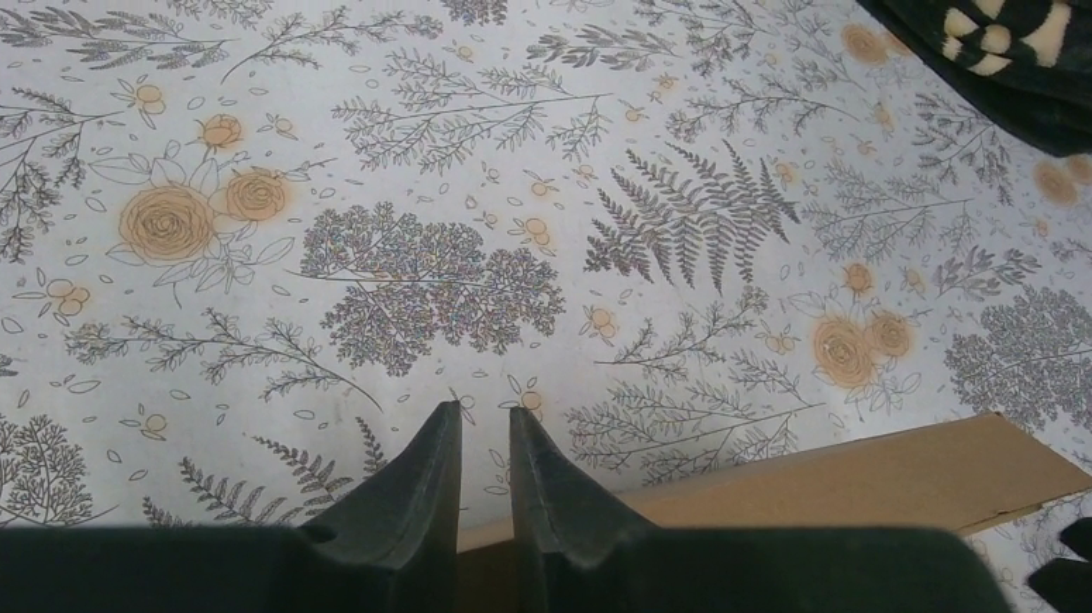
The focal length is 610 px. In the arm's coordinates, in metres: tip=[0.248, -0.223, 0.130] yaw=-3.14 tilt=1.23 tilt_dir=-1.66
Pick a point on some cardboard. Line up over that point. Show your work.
Cardboard: at (961, 475)
Spot straight below the gripper: (415, 483)
Error right in the picture ≈ 0.129 m
Error up in the picture ≈ -0.010 m
Picture right, in the arm's axes = (cos(yaw), sin(yaw)) = (cos(-3.14), sin(-3.14)) = (-1.000, -0.002)
Picture up, in the arm's axes = (-sin(yaw), cos(yaw)) = (0.002, -1.000)
Move = error right * picture right + error up * picture up = 0.129 * (-1.000, -0.002) + (-0.010) * (0.002, -1.000) = (-0.129, 0.010) m
Goal = tip + move = (0.248, -0.223) + (-0.129, 0.010) = (0.119, -0.213) m
Distance to move = sqrt((-0.129)^2 + 0.010^2) = 0.129 m
Lined up to begin with (within 0.02 m)? 0.129 >= 0.02, so no
